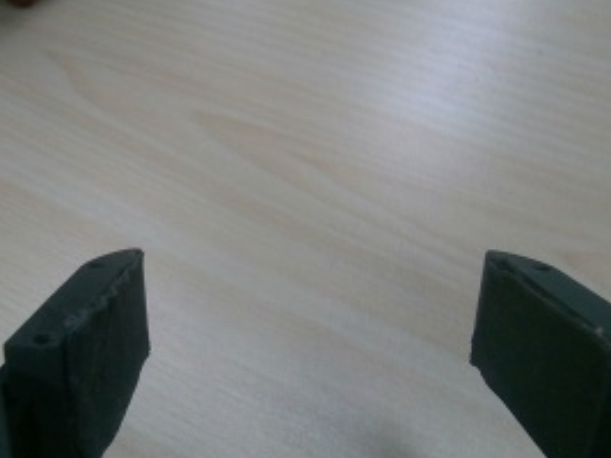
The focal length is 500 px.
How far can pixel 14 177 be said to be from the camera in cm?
17.7

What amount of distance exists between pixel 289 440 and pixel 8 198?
0.425ft

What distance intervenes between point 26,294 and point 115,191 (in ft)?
0.157

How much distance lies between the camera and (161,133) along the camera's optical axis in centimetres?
19.6

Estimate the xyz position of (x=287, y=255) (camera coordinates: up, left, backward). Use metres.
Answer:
(-0.009, 0.006, -0.165)

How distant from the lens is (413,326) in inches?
6.05

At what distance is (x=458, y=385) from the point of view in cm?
14.3

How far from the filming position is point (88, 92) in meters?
0.208

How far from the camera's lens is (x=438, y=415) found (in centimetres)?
13.8

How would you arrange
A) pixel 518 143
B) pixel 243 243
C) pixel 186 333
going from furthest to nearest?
pixel 518 143, pixel 243 243, pixel 186 333

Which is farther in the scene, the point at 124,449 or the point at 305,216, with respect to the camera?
the point at 305,216

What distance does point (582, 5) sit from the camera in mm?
276

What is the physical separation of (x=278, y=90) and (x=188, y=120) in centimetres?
4.2

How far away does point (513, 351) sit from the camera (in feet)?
0.292

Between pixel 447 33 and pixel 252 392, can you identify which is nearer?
pixel 252 392

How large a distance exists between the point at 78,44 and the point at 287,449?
204 mm

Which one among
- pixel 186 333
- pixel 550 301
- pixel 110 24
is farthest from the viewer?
pixel 110 24

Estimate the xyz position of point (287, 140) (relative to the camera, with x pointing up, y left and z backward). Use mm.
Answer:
(35, 8, -198)

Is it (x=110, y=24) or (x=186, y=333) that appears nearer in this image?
(x=186, y=333)

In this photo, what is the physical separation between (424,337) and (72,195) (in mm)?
130

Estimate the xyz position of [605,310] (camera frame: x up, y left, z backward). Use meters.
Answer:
(-0.012, -0.044, -0.077)

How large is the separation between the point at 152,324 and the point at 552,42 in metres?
0.230

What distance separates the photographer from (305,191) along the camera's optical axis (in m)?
0.183
